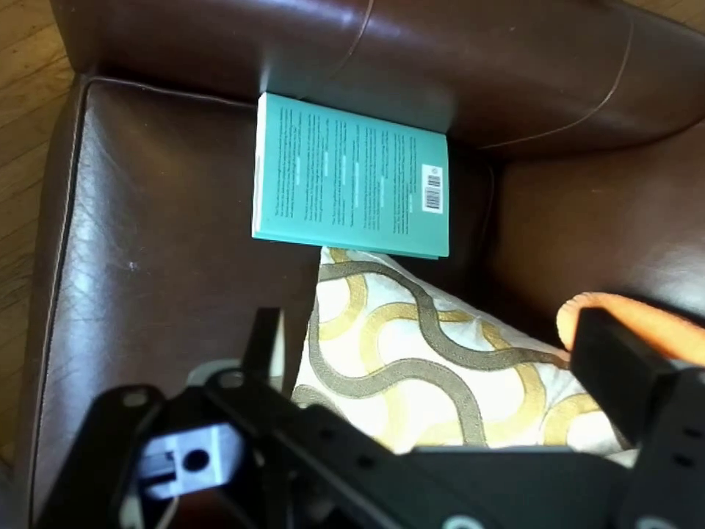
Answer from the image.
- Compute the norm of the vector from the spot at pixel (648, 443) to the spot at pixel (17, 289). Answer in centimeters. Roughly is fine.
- 108 centimeters.
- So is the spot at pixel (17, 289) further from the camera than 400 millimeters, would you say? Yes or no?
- Yes.
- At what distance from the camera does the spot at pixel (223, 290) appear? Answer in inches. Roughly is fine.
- 23 inches.
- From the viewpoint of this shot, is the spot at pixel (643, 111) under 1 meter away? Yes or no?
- Yes.
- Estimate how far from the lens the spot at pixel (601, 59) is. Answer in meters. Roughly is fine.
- 0.53 meters.
